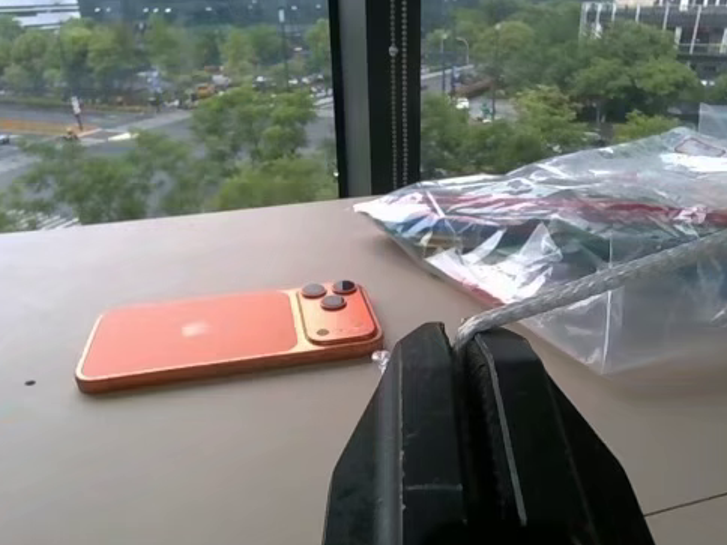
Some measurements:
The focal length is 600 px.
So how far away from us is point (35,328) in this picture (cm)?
39.1 cm
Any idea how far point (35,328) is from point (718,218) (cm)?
44.0 cm
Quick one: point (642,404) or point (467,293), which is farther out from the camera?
Point (467,293)
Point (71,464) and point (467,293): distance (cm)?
24.8 cm
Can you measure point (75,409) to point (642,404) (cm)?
28.6 cm
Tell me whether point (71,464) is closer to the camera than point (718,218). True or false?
True
